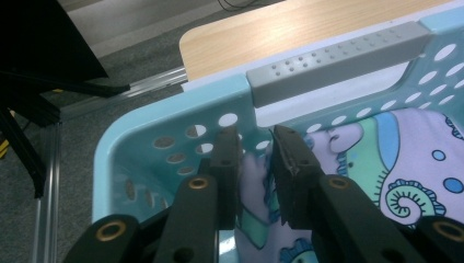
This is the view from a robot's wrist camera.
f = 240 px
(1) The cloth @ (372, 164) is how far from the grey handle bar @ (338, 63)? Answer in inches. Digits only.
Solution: 2.0
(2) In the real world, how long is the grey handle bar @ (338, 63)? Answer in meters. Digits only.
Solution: 0.081
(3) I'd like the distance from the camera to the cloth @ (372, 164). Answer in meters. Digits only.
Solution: 0.111
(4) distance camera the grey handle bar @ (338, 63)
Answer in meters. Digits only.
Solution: 0.099
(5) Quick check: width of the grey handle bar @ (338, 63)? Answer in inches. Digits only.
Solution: 0.7
